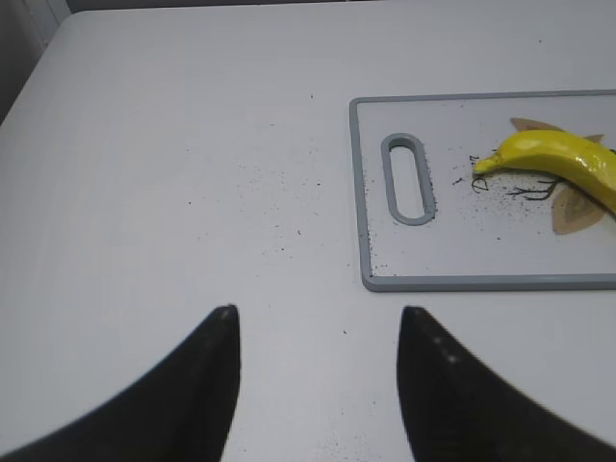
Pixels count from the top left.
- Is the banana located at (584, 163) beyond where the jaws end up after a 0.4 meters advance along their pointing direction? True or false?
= False
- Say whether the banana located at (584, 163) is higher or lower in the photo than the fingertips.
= Higher
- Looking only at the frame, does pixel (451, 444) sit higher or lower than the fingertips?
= Lower
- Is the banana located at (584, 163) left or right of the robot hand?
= right
